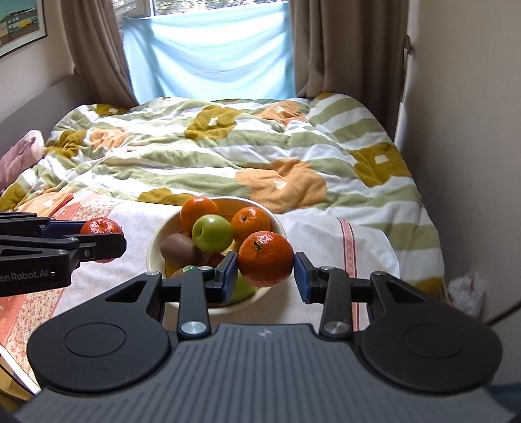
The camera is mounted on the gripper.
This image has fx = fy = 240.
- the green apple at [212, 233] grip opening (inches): 2.2
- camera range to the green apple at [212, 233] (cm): 30.3
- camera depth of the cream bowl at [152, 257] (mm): 318
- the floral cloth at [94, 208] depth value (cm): 44.7
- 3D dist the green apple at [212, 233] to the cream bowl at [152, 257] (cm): 10.3
